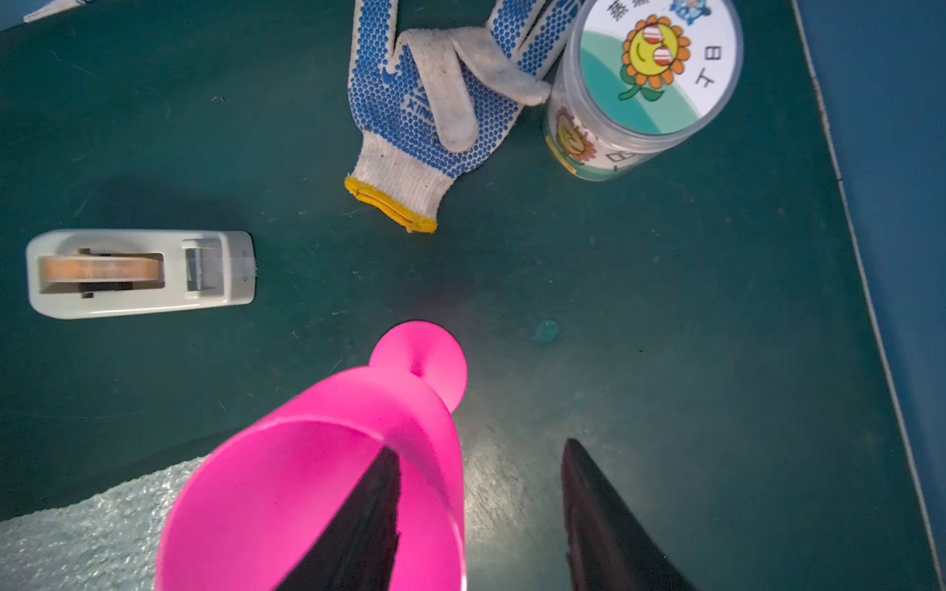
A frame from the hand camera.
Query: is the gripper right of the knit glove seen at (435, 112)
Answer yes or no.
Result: Yes.
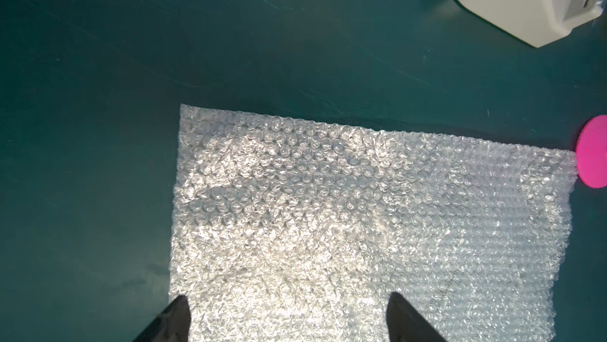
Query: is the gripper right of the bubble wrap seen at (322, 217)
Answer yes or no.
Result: No.
